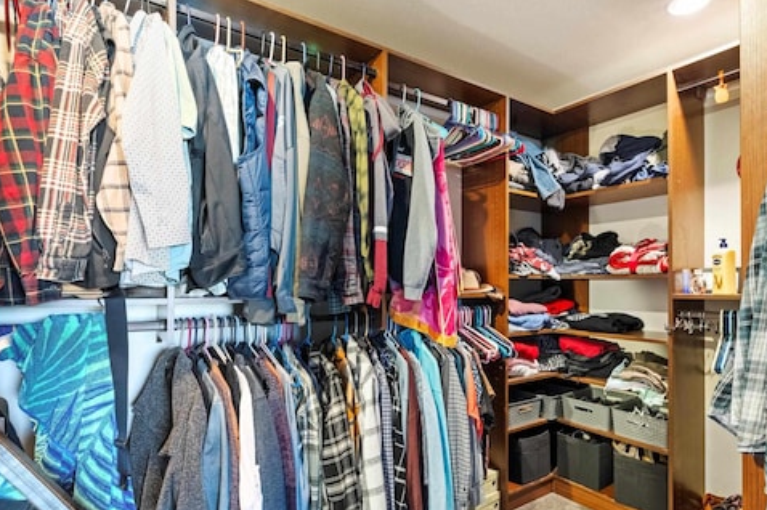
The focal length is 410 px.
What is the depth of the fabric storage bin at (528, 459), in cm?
237.1
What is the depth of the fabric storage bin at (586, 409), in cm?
238.1
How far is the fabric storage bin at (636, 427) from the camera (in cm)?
212.9
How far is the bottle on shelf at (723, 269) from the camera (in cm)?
201.0
